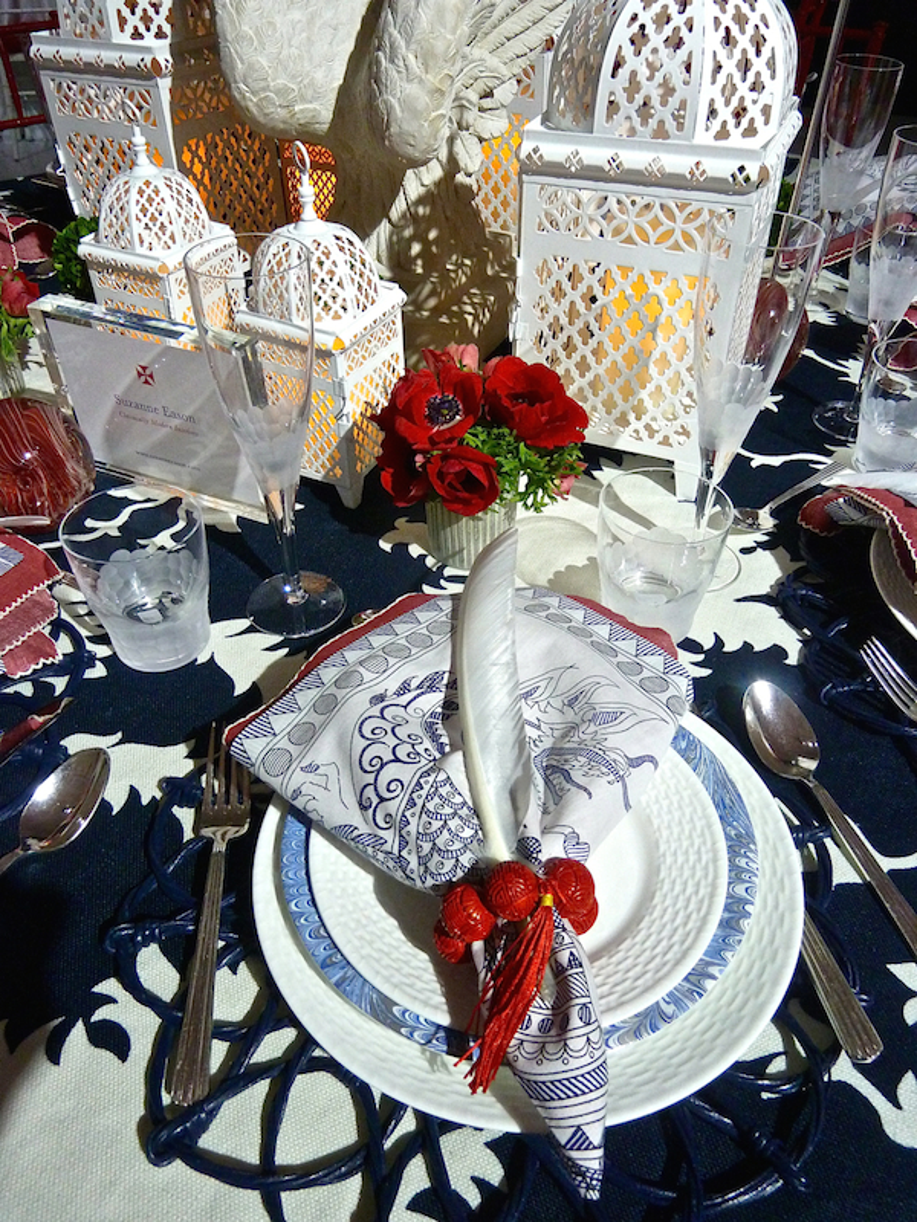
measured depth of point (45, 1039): 0.489 m.
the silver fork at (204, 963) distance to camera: 0.493 m.
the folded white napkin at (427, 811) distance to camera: 0.461 m.
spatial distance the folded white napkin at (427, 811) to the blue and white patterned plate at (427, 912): 0.054 m.
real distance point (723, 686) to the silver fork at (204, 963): 0.359 m.
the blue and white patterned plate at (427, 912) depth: 0.482 m.
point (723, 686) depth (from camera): 0.673 m.
